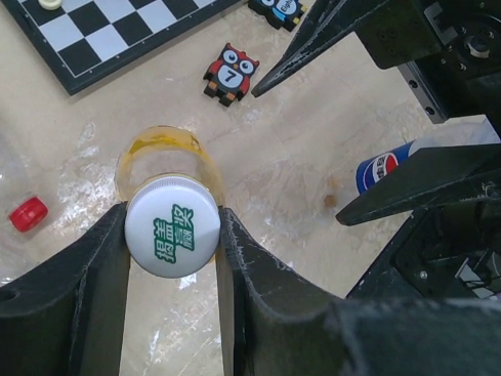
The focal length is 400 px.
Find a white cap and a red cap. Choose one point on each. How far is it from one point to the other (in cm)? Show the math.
White cap: at (173, 220), depth: about 12.1 cm
Red cap: at (28, 215), depth: about 35.7 cm
Offset in the image plane: about 14.9 cm
Depth offset = 35.7 - 12.1 = 23.6 cm
Distance = sqrt(offset in the image plane^2 + depth offset^2) = sqrt(14.9^2 + 23.6^2) = 27.9 cm
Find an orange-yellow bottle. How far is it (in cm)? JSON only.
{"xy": [169, 179], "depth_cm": 12.4}
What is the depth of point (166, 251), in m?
0.122
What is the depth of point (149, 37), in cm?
46.4
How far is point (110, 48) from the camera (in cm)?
44.8
